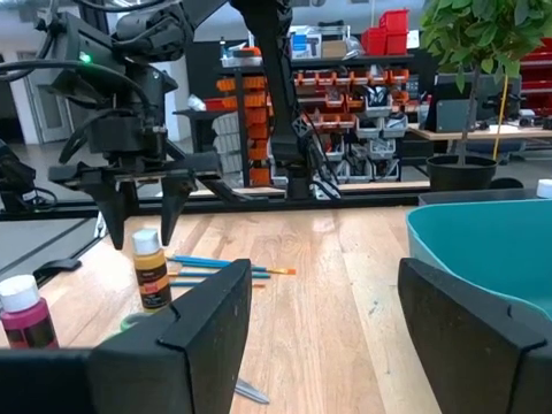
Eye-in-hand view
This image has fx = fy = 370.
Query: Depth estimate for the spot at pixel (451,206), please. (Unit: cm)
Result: 34.9 centimeters
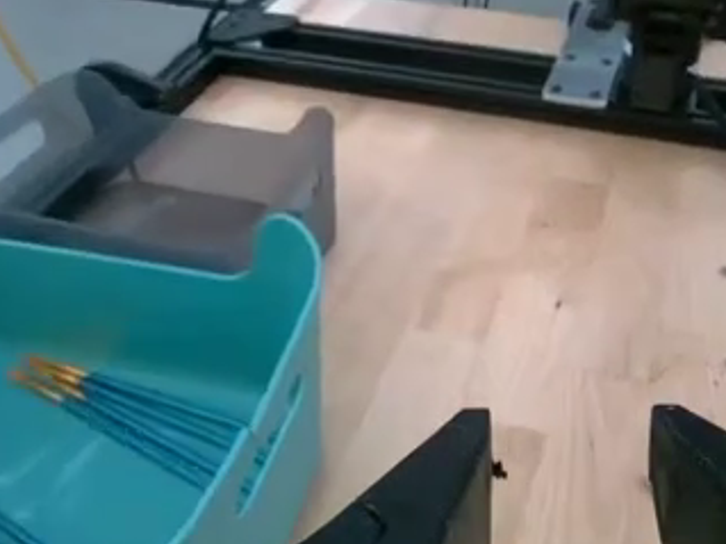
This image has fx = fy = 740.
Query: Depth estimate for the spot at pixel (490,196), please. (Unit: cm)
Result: 50.7 centimeters
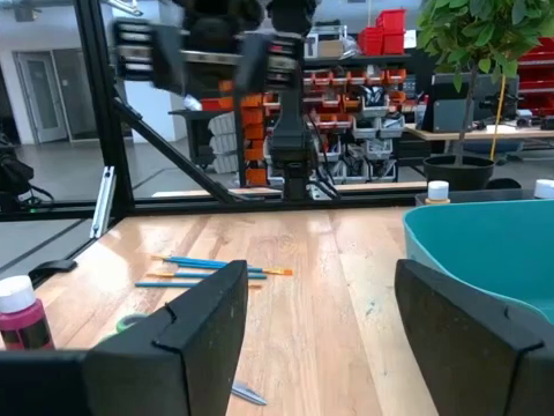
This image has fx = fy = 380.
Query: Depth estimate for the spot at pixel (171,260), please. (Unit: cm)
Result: 55.7 centimeters
